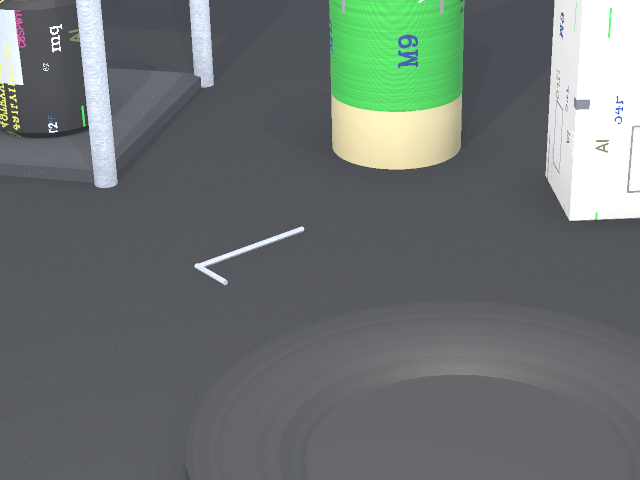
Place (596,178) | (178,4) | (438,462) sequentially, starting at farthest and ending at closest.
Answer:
(178,4), (596,178), (438,462)

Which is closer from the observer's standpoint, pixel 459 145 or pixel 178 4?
pixel 459 145

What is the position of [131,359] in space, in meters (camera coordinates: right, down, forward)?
(-0.094, 0.059, 0.675)

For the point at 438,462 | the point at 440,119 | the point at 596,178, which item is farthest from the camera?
the point at 440,119

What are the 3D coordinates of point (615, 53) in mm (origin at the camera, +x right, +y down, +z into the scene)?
(167, -105, 767)

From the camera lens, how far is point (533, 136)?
93.9 cm

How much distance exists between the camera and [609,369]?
2.080ft

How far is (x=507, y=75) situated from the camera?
1.06 metres

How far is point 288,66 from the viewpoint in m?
1.09

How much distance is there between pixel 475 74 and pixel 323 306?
0.40 metres

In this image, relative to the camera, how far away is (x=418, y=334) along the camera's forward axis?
667 millimetres

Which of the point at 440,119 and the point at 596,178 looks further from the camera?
the point at 440,119

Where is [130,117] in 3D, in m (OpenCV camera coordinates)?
(-0.135, -0.087, 0.967)

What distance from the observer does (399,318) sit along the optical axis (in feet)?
2.22

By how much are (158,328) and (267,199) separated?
6.77 inches

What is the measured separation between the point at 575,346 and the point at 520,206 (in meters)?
0.20

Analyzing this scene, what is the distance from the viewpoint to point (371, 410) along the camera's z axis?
62.1 cm

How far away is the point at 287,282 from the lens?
2.452 feet

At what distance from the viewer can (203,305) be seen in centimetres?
72.5

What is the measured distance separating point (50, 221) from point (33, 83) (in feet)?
0.42

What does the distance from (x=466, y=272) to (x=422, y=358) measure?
0.11 metres

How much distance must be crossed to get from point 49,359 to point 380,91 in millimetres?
302
